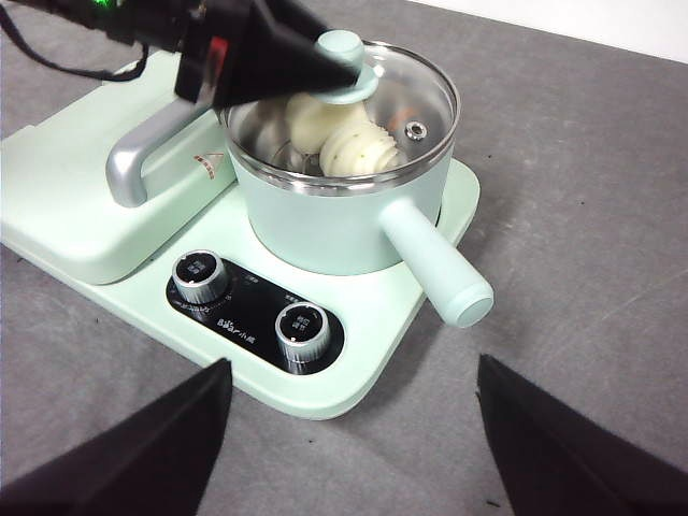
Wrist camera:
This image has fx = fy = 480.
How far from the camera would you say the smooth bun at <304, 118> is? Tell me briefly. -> Roughly 35.3 centimetres.
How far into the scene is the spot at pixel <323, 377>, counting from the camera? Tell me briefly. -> Roughly 29.2 centimetres.
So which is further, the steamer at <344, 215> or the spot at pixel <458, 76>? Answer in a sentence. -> The spot at pixel <458, 76> is more distant.
